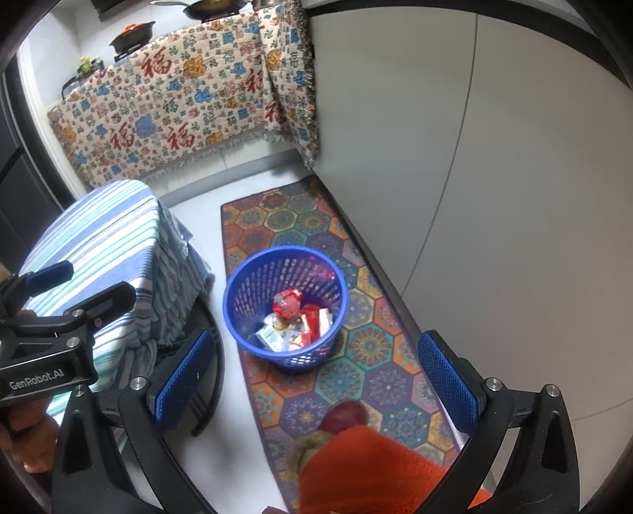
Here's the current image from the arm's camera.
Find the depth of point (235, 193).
110.2 centimeters

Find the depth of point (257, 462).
45.5 centimeters

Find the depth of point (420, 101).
28.0 centimeters

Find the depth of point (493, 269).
27.2 centimeters

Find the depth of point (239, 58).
65.1 centimeters

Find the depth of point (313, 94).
62.4 centimeters

